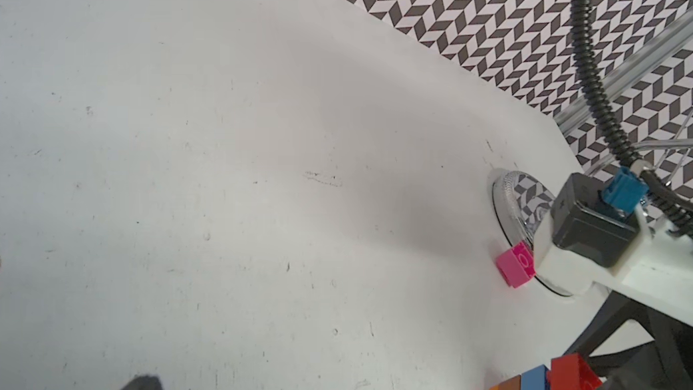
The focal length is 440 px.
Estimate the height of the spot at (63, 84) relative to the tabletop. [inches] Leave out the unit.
0.0
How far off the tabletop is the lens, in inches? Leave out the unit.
8.9
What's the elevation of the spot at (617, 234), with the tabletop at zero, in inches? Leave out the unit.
6.3
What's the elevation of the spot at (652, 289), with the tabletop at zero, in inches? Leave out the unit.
6.1
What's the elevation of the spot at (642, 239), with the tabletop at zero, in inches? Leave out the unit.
6.6
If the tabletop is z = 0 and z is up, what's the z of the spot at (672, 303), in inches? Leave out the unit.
6.2
